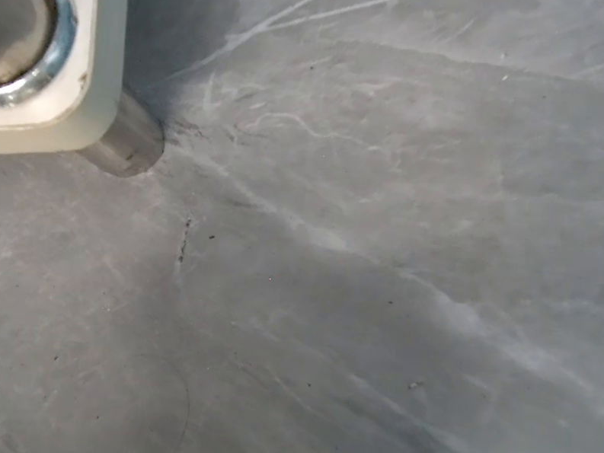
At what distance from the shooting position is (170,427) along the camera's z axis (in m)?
0.151

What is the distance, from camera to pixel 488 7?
6.52 inches

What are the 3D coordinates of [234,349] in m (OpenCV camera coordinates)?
(-0.021, 0.035, 0.154)

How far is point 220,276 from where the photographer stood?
15.7 centimetres

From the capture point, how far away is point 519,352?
0.491 feet

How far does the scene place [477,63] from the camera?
0.163m

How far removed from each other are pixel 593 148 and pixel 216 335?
117 millimetres

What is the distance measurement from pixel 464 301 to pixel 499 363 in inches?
0.69

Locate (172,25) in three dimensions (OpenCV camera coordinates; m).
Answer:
(-0.045, -0.064, 0.171)

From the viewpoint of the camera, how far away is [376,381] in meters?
0.150

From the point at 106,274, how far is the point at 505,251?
0.119 meters

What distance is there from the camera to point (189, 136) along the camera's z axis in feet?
0.540

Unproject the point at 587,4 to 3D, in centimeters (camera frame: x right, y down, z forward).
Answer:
(8.0, -6.0, 16.4)

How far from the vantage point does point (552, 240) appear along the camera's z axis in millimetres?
154

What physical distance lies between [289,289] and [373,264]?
0.083 feet

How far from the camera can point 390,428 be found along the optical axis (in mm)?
148

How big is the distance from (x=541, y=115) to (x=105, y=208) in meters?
0.134

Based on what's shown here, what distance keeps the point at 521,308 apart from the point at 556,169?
0.124ft
